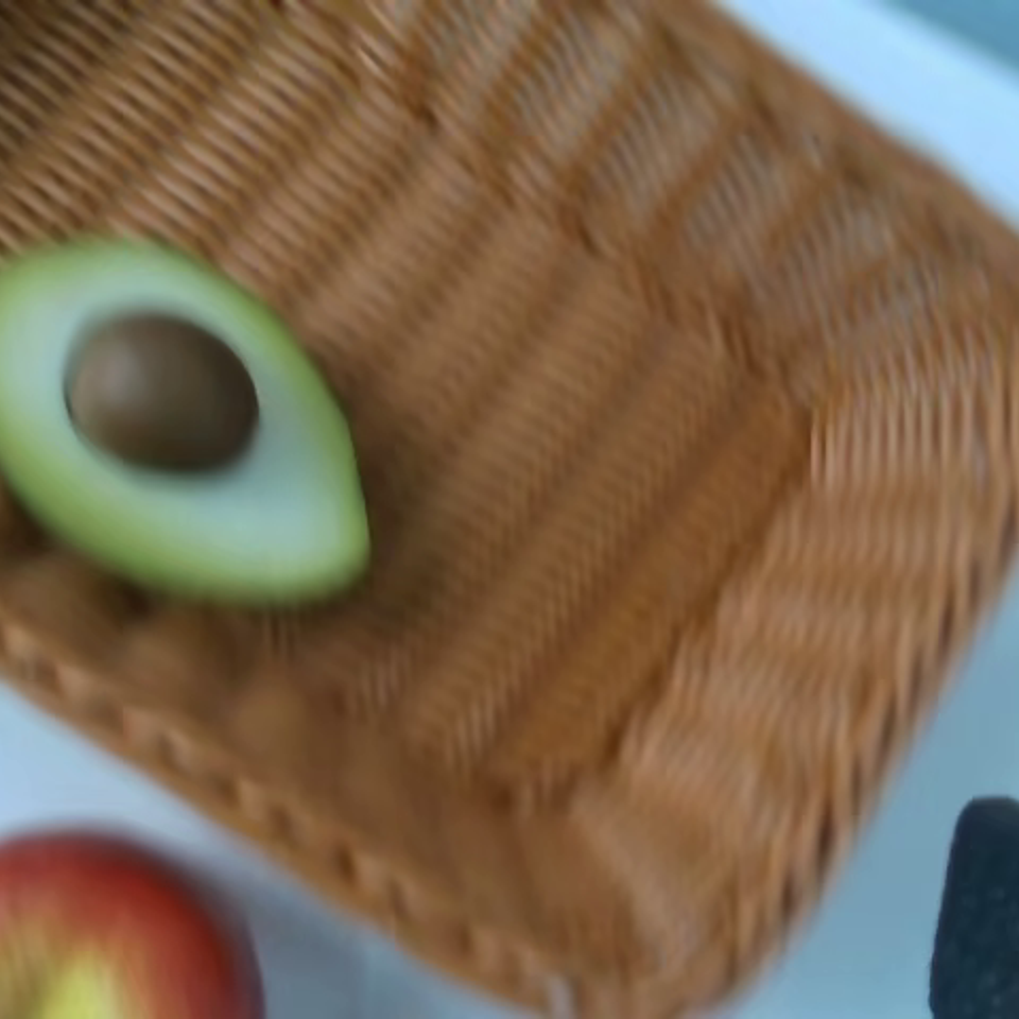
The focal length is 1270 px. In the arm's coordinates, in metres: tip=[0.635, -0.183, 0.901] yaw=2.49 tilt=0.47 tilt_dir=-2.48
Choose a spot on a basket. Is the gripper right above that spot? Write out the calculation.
Basket: at (703, 383)
Where the gripper would land: (319, 707)
Error right in the image ≈ 0.094 m
Error up in the image ≈ 0.074 m
Image right, in the arm's axes = (cos(yaw), sin(yaw)) = (cos(2.49), sin(2.49)) = (-0.795, 0.606)
Image up, in the arm's axes = (-sin(yaw), cos(yaw)) = (-0.606, -0.795)
Move = error right × image right + error up × image up = 0.094 × (-0.795, 0.606) + 0.074 × (-0.606, -0.795) = (-0.120, -0.002) m
Target = tip + move = (0.635, -0.183) + (-0.120, -0.002) = (0.515, -0.185) m
Distance to move = √((-0.120)² + (-0.002)²) = 0.120 m
Lined up (within 0.02 m)? 0.120 ≥ 0.02, so no
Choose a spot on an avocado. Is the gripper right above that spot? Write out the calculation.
Avocado: at (162, 423)
Where the gripper would land: (319, 707)
Error right in the image ≈ -0.032 m
Error up in the image ≈ 0.057 m
Image right, in the arm's axes = (cos(yaw), sin(yaw)) = (cos(2.49), sin(2.49)) = (-0.795, 0.606)
Image up, in the arm's axes = (-sin(yaw), cos(yaw)) = (-0.606, -0.795)
Move = error right × image right + error up × image up = -0.032 × (-0.795, 0.606) + 0.057 × (-0.606, -0.795) = (-0.009, -0.065) m
Target = tip + move = (0.635, -0.183) + (-0.009, -0.065) = (0.626, -0.248) m
Distance to move = √((-0.009)² + (-0.065)²) = 0.066 m
Lined up (within 0.02 m)? 0.066 ≥ 0.02, so no
